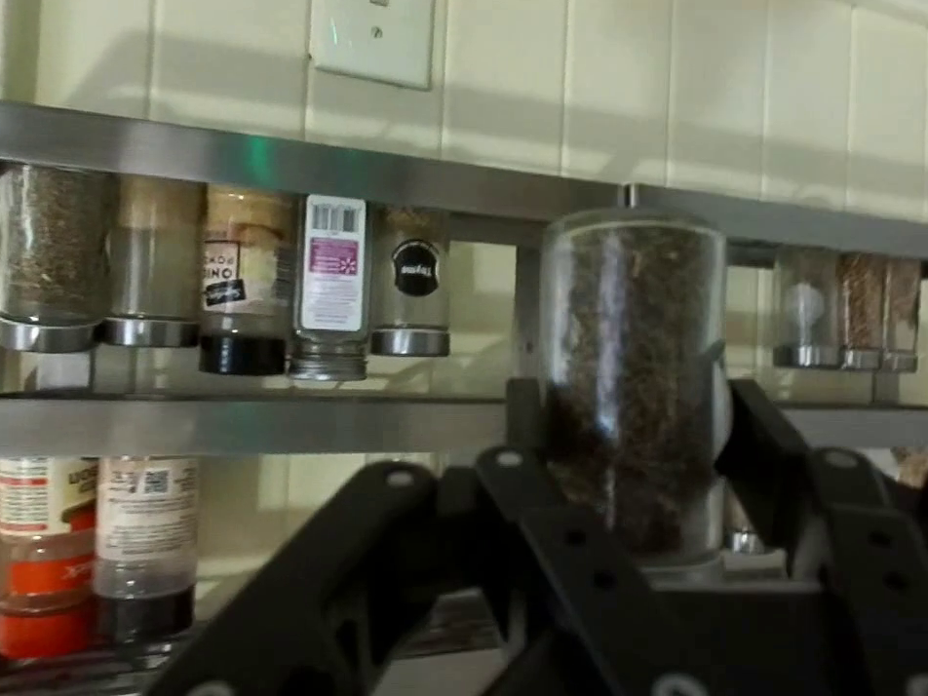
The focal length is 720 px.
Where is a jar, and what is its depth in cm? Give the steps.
Position in the image: (633, 260)
Edges: (630, 207), (640, 559)
Span in pixels = sqrt((640 - 630)**2 + (559 - 207)**2) = 352 px
Physical span ~ 7.3 cm
Distance = focal length * physical span / span in pixels = 720 * 7.3 / 352 = 14.9 cm
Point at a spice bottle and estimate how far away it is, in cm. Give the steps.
Position in the image: (411, 231)
Edges: (371, 281), (444, 281)
Span in pixels = 444 - 371 = 73 px
Physical span ~ 3.9 cm
Distance = focal length * physical span / span in pixels = 720 * 3.9 / 73 = 38.5 cm
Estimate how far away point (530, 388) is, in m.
0.156
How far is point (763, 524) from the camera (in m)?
0.139
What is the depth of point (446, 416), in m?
0.360
